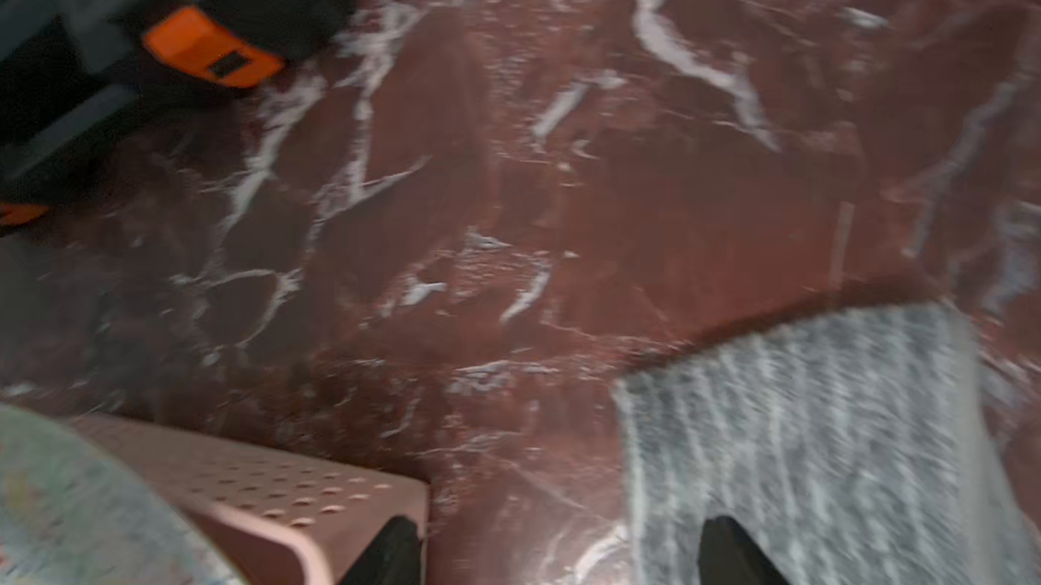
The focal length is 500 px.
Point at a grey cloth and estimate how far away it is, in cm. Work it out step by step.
Position in the image: (813, 429)
Opposite edges: (634, 552), (1013, 500)
Size in the image = √((1013 - 634)² + (552 - 500)²) = 383 px
True size ≈ 13.9 cm
Depth = focal length × true size / size in the image = 500 × 13.9 / 383 = 18.1 cm
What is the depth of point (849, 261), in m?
0.202
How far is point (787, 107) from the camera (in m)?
0.212
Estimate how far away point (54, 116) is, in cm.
32.7
